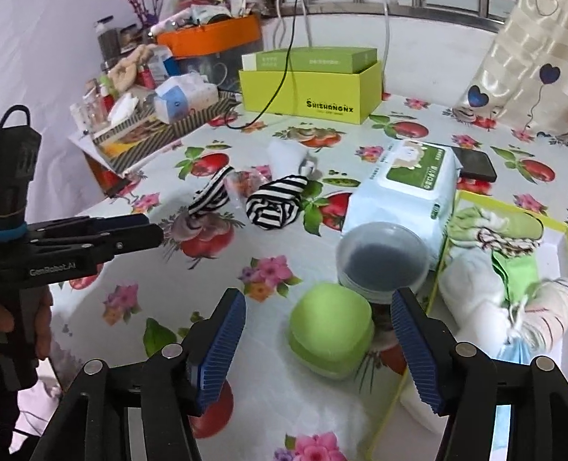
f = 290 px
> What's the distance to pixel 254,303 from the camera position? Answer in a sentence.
Along the camera's viewing axis, pixel 254,303 is 25.7 centimetres out.
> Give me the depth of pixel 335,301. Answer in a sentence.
Pixel 335,301 lies at roughly 17.8 centimetres from the camera.
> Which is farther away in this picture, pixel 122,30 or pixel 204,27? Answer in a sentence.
Given pixel 122,30 and pixel 204,27, the farther one from the lens is pixel 122,30.
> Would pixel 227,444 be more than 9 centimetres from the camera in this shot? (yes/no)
Yes
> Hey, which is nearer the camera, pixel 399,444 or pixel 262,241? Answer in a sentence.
Measured from the camera, the closer of pixel 399,444 and pixel 262,241 is pixel 399,444.
